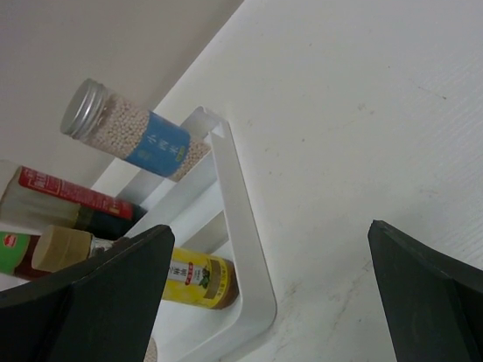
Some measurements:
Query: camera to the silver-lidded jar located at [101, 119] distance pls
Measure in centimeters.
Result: 31.0 cm
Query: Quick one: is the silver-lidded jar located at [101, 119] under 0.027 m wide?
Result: No
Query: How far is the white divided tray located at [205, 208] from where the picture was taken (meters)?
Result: 0.384 m
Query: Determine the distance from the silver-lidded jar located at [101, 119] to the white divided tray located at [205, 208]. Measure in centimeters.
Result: 13.7 cm
